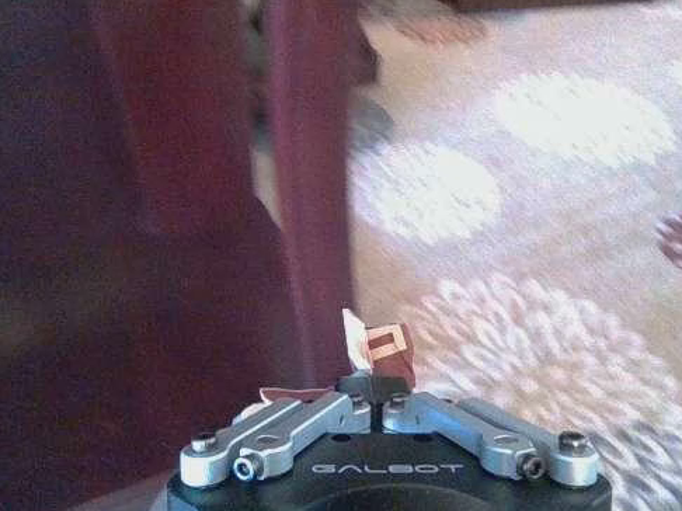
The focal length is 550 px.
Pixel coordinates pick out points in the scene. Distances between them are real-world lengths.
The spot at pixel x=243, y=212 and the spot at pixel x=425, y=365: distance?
39.5 cm
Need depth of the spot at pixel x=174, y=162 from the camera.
82.5 cm
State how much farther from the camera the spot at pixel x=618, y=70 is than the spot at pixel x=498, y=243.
56.5 cm
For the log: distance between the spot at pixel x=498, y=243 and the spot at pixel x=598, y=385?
31.9 cm
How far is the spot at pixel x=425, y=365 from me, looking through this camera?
80.4 cm
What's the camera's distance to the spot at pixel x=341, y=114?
47.0 cm
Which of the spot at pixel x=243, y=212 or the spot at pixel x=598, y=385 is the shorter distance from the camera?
the spot at pixel x=598, y=385
